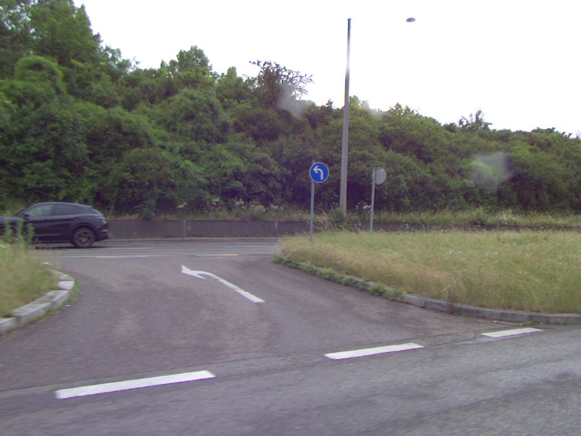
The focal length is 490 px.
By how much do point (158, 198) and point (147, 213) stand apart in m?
1.97

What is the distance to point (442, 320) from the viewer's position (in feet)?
26.8

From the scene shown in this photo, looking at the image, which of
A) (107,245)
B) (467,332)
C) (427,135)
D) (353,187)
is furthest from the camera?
(427,135)

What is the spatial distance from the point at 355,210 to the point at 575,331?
22396mm

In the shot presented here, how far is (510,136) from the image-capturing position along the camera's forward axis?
158 ft

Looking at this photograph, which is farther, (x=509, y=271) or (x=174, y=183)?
(x=174, y=183)

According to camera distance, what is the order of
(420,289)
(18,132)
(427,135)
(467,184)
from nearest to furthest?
1. (420,289)
2. (18,132)
3. (467,184)
4. (427,135)

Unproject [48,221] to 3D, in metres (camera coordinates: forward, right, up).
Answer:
(16.78, -8.52, -0.11)

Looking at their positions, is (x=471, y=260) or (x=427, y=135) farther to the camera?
(x=427, y=135)

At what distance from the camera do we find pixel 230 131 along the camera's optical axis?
28364 mm

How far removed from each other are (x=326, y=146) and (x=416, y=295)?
882 inches

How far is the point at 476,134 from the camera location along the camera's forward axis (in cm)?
4810

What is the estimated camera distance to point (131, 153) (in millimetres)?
22758

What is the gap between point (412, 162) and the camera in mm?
33447

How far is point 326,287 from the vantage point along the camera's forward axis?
10.6 m

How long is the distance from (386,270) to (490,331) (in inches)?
140

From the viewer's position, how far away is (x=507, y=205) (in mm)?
37447

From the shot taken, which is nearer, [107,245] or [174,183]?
[107,245]

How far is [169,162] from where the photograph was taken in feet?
80.4

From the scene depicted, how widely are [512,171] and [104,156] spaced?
2927 centimetres

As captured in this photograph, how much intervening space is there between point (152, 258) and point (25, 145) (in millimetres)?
11392

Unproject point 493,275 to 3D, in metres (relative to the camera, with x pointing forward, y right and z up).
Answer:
(9.69, 3.91, -1.07)

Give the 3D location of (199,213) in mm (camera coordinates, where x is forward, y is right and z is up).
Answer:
(24268, -4566, 223)
